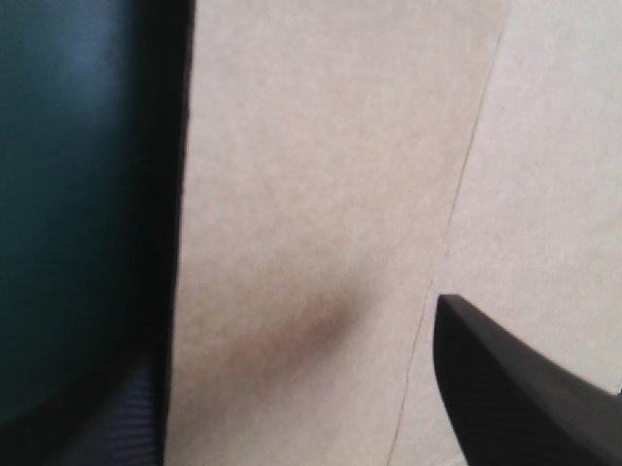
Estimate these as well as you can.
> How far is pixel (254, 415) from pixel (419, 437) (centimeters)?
10.4 cm
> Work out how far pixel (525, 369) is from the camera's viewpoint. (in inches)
3.2 in
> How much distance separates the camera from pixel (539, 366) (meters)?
0.083 m
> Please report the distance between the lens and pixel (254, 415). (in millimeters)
127 mm
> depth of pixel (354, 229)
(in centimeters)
12.6 cm
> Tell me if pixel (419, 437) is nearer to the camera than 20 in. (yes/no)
Yes
